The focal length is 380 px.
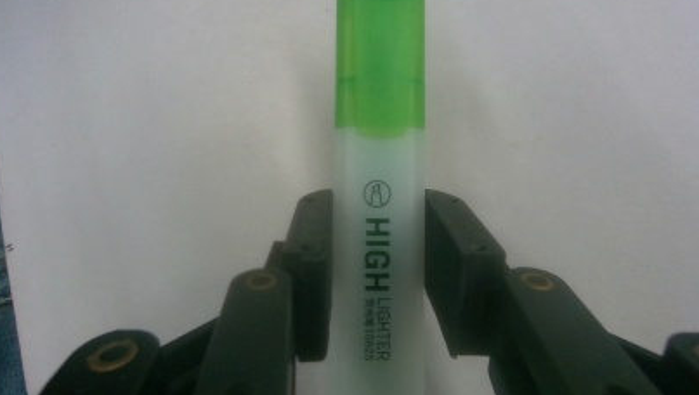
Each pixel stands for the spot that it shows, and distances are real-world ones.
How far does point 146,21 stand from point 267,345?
0.163 meters

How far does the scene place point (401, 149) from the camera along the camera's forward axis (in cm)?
8.3

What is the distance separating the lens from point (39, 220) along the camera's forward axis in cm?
14.1

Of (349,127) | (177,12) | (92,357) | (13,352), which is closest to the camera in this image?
(92,357)

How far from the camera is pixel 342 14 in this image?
8.5 centimetres

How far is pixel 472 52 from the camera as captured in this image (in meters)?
0.151

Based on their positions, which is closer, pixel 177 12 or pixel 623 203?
pixel 623 203

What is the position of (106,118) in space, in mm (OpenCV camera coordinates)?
(-98, -32, 150)

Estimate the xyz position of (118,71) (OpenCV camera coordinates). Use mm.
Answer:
(-96, -52, 154)

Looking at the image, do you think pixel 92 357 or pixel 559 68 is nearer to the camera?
pixel 92 357

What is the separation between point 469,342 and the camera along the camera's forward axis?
2.90 inches

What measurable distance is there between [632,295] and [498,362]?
9.0cm

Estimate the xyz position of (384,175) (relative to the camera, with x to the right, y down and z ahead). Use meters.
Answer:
(0.008, -0.005, 0.083)

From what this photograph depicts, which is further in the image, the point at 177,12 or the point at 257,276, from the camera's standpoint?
the point at 177,12

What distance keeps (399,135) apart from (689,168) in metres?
0.125

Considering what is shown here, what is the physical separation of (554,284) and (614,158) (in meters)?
0.099

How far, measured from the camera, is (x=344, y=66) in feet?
0.276

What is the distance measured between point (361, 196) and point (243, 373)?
45mm

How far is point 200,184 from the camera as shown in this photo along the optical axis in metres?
0.142

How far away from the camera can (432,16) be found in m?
0.156

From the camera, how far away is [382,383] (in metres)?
0.083

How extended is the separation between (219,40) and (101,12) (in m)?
0.056

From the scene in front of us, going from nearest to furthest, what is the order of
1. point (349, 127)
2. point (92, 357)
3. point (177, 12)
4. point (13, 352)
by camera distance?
point (92, 357)
point (349, 127)
point (13, 352)
point (177, 12)
